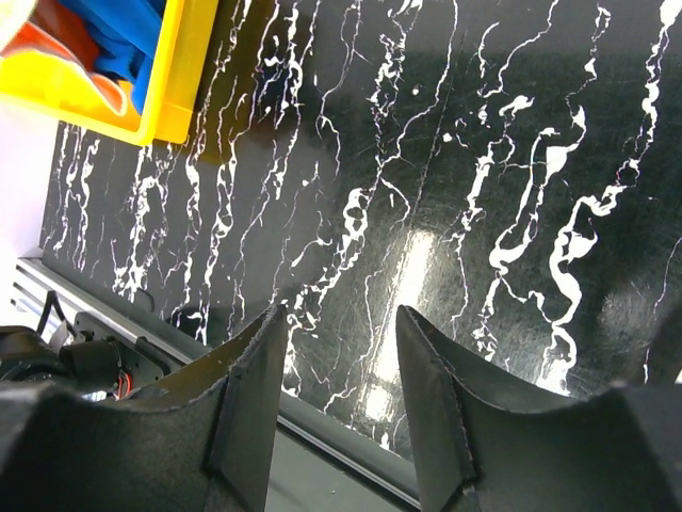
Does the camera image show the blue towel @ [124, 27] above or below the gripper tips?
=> above
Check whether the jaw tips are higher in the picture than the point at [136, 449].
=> yes
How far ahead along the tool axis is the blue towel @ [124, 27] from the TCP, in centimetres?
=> 37.3
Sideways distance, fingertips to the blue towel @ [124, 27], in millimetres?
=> 223 left
